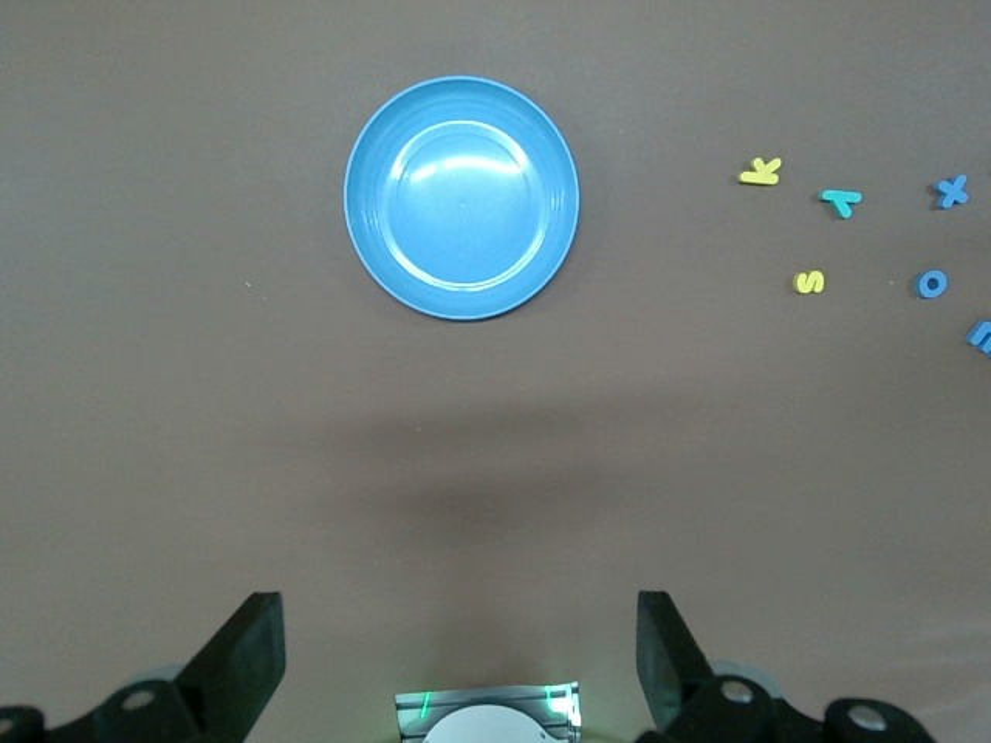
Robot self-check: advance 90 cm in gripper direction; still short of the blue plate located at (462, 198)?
No
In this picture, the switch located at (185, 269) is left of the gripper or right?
No switch in view, so I can't say.
